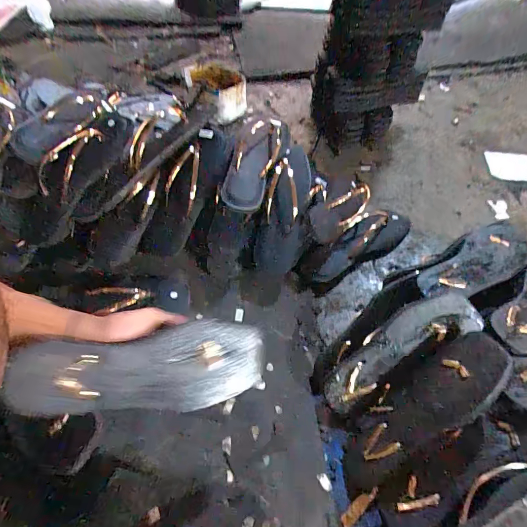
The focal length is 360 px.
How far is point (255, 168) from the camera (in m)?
0.615
